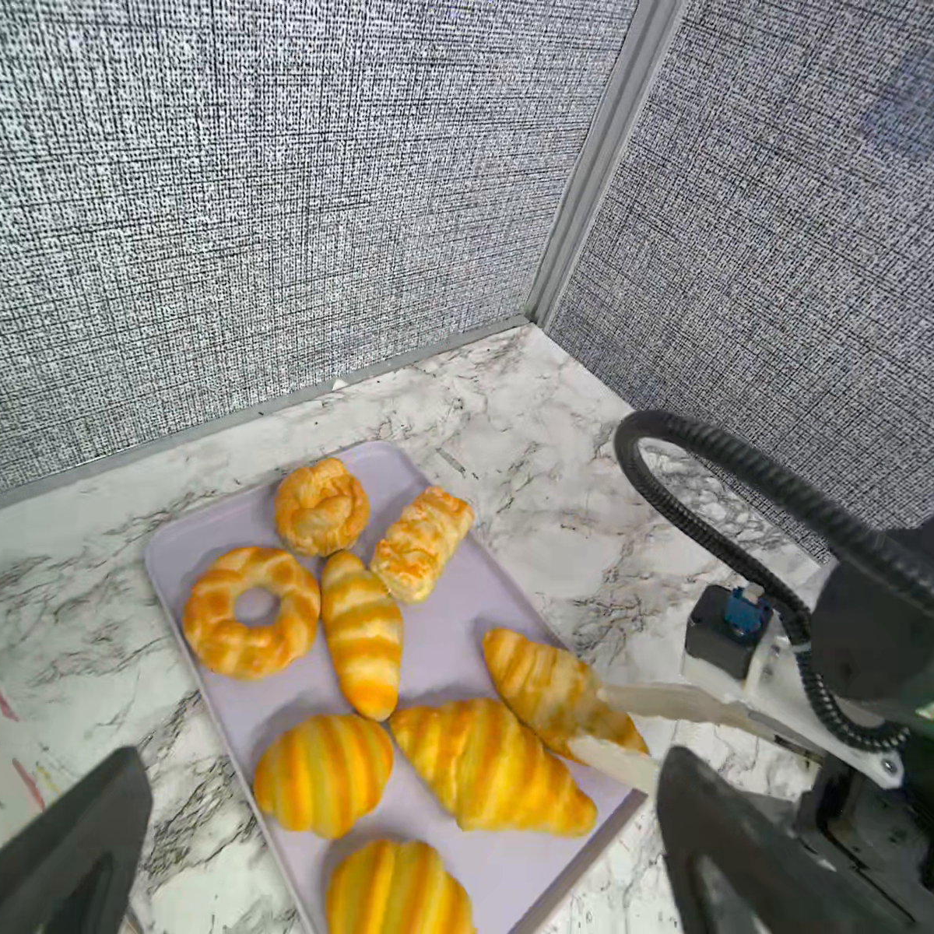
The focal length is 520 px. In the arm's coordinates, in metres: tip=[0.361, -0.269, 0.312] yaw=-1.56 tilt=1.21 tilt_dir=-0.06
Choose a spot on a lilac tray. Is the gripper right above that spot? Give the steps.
Lilac tray: at (517, 873)
Spot straight below the gripper: (304, 926)
Error right in the picture ≈ 0.141 m
Error up in the picture ≈ 0.026 m
Picture right, in the arm's axes = (cos(yaw), sin(yaw)) = (cos(-1.56), sin(-1.56)) = (0.011, -1.000)
Picture up, in the arm's axes = (-sin(yaw), cos(yaw)) = (1.000, 0.011)
Move = error right × picture right + error up × picture up = 0.141 × (0.011, -1.000) + 0.026 × (1.000, 0.011) = (0.028, -0.141) m
New position = tip + move = (0.361, -0.269) + (0.028, -0.141) = (0.389, -0.410) m
Distance to move = √(0.028² + (-0.141)²) = 0.144 m
Lined up (within 0.02 m)? 0.144 ≥ 0.02, so no
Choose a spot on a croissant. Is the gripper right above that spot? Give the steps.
Croissant: at (486, 767)
Spot straight below the gripper: (304, 926)
Error right in the picture ≈ 0.110 m
Error up in the picture ≈ 0.075 m
Picture right, in the arm's axes = (cos(yaw), sin(yaw)) = (cos(-1.56), sin(-1.56)) = (0.011, -1.000)
Picture up, in the arm's axes = (-sin(yaw), cos(yaw)) = (1.000, 0.011)
Move = error right × picture right + error up × picture up = 0.110 × (0.011, -1.000) + 0.075 × (1.000, 0.011) = (0.076, -0.109) m
New position = tip + move = (0.361, -0.269) + (0.076, -0.109) = (0.437, -0.378) m
Distance to move = √(0.076² + (-0.109)²) = 0.133 m
Lined up (within 0.02 m)? 0.133 ≥ 0.02, so no
